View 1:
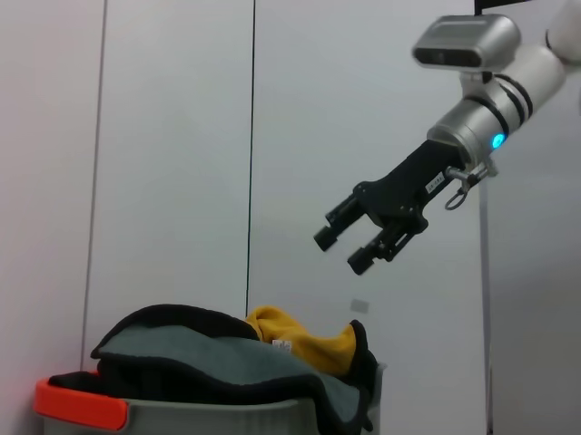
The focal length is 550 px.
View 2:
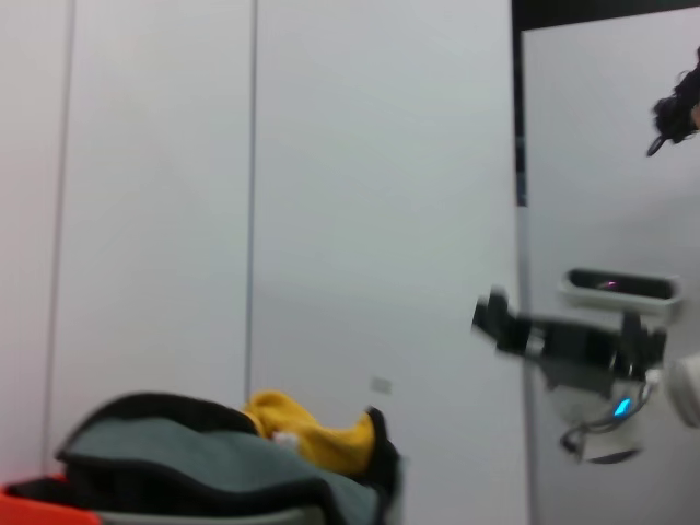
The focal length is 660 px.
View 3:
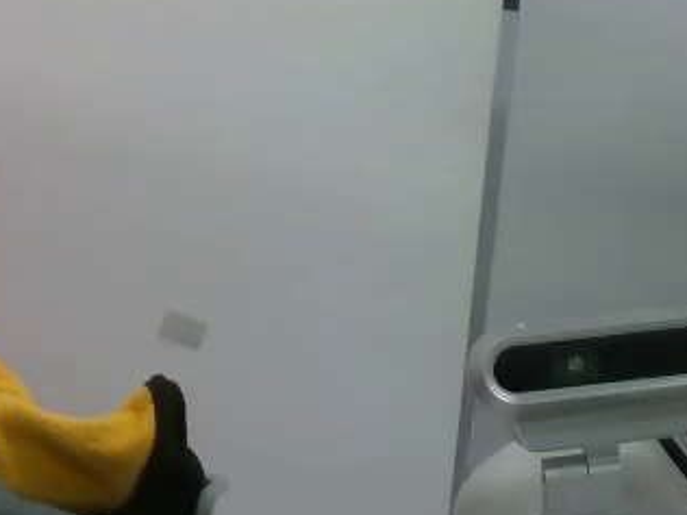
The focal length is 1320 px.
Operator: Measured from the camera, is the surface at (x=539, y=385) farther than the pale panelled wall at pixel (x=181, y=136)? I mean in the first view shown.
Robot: Yes
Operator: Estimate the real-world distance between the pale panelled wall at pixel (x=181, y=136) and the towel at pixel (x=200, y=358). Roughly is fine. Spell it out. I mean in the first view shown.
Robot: Thirty-five centimetres
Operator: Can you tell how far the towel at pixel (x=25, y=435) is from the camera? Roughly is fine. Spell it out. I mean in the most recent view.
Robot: Fifty-five centimetres
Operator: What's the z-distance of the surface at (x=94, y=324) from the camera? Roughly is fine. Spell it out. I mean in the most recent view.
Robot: Ninety centimetres
